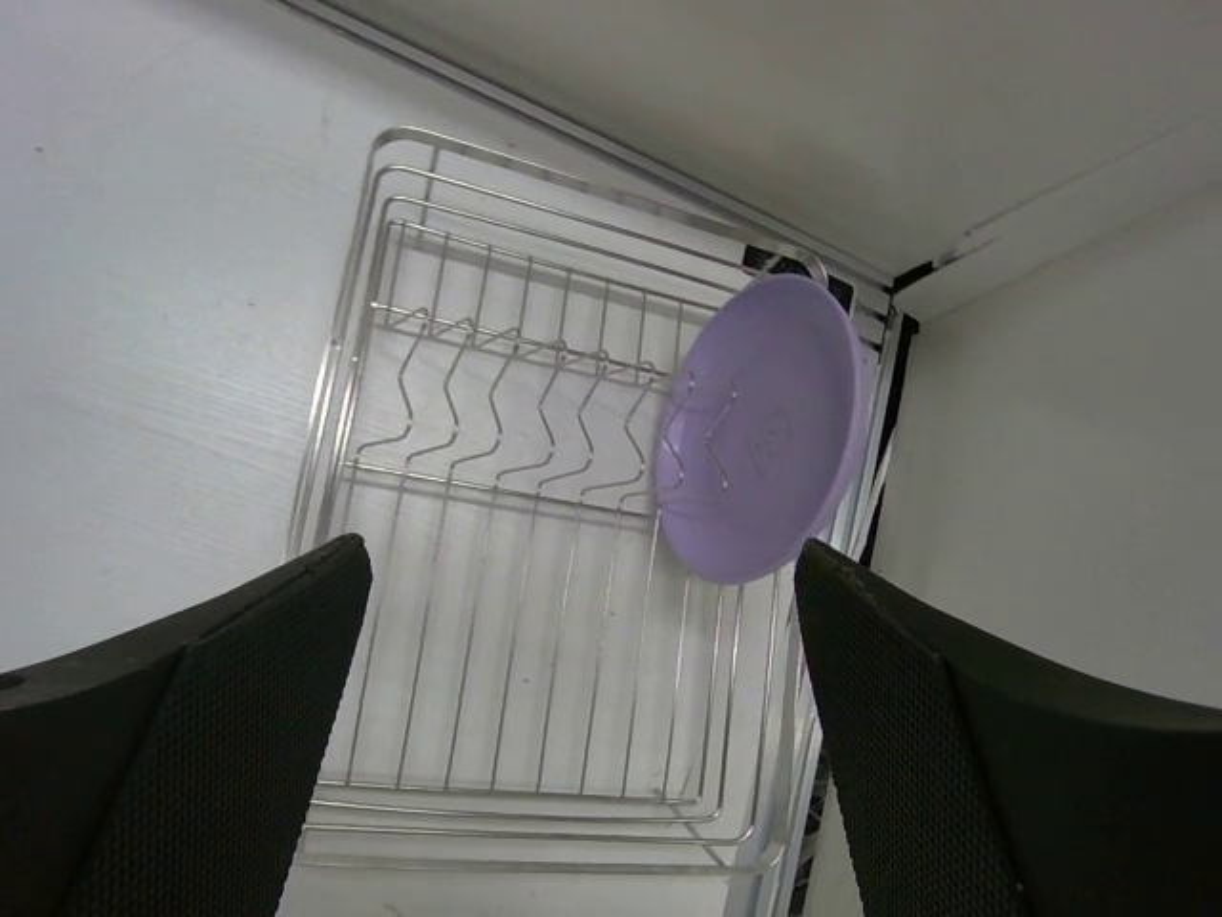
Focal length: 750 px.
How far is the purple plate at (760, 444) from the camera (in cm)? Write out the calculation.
Physical span ≈ 19.2 cm
Opposite edges: (730, 583), (797, 277)
Apparent span = √((797 − 730)² + (583 − 277)²) = 313 px
Depth = focal length × physical span / apparent span = 750 × 19.2 / 313 = 46.0 cm
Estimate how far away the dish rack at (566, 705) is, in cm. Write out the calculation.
Physical span ≈ 50.7 cm
Opposite edges: (549, 872), (559, 172)
Apparent span = √((559 − 549)² + (872 − 172)²) = 700 px
Depth = focal length × physical span / apparent span = 750 × 50.7 / 700 = 54.3 cm
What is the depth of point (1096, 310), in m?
0.530
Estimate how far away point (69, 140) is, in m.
0.468
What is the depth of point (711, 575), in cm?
47.3
